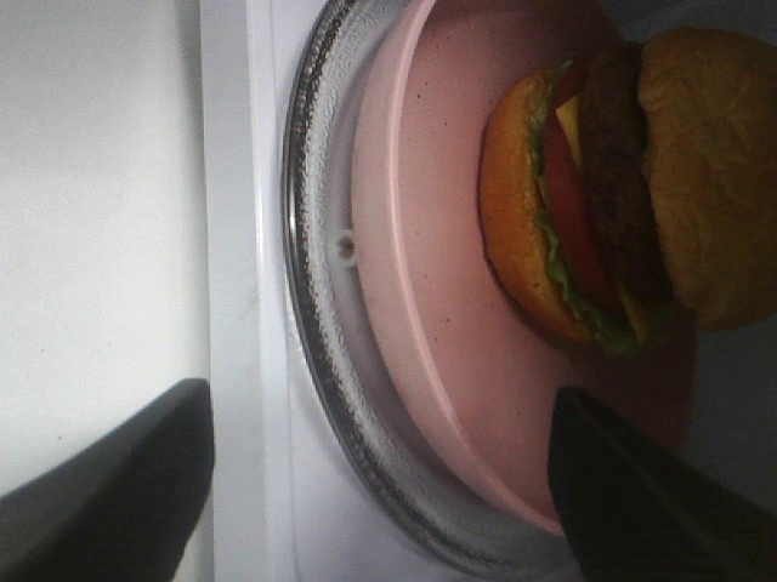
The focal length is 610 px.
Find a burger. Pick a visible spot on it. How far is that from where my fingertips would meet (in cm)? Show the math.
Where the fingertips would meet: at (390, 426), depth: about 12.0 cm
Burger: at (629, 160), depth: about 18.2 cm
Ahead = object depth - fingertip depth = 18.2 - 12.0 = 6.2 cm
Right of the fingertips: about 7.1 cm
Down from the fingertips: about -6.4 cm
Total distance = sqrt(ahead^2 + right^2 + down^2) = sqrt(6.2^2 + 7.1^2 + (-6.4)^2) = 11.4 cm
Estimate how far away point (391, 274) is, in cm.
15.2
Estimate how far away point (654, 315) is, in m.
0.206
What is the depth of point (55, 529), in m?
0.067
